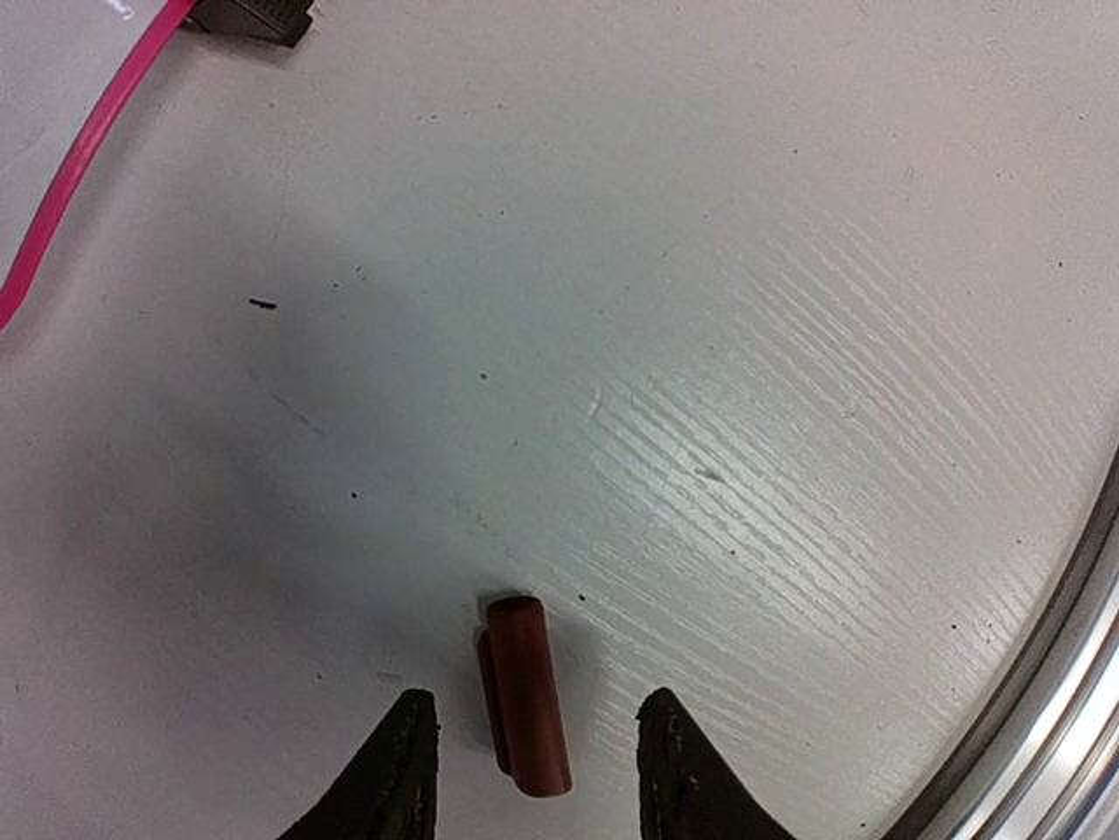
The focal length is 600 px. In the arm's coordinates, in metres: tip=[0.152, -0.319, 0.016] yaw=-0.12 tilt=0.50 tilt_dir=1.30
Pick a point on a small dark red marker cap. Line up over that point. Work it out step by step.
Small dark red marker cap: at (525, 695)
Spot straight below the gripper: (541, 684)
Offset right in the picture ≈ -0.004 m
Offset up in the picture ≈ -0.002 m
Picture right, in the arm's axes = (cos(yaw), sin(yaw)) = (cos(-0.12), sin(-0.12)) = (0.993, -0.120)
Picture up, in the arm's axes = (-sin(yaw), cos(yaw)) = (0.120, 0.993)
Move = offset right × picture right + offset up × picture up = -0.004 × (0.993, -0.120) + (-0.002) × (0.120, 0.993) = (-0.004, -0.002) m
Target = tip + move = (0.152, -0.319) + (-0.004, -0.002) = (0.148, -0.321) m
Length of the move = √((-0.004)² + (-0.002)²) = 0.004 m
Lined up already (within 0.02 m)? 0.004 < 0.02, so yes
